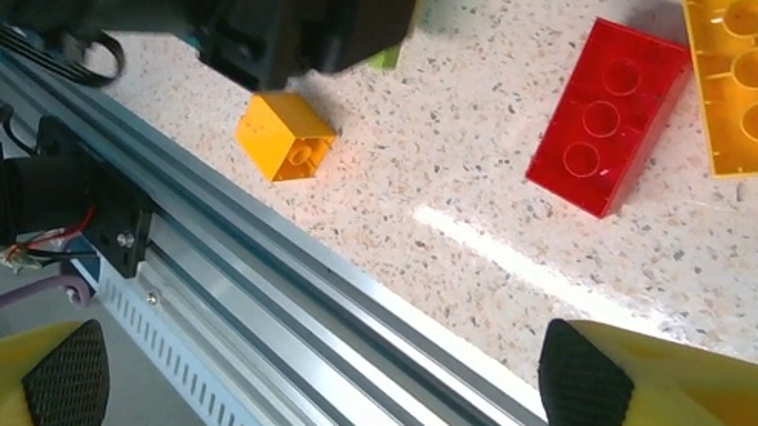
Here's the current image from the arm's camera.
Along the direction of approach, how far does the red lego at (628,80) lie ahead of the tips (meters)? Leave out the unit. 0.121
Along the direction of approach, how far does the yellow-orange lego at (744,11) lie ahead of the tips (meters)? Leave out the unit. 0.110
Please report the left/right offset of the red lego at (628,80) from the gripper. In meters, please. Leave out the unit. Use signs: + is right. 0.104
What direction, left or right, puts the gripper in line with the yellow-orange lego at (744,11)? right
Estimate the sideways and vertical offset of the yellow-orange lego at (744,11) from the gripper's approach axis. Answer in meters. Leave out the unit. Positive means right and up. 0.129, 0.023
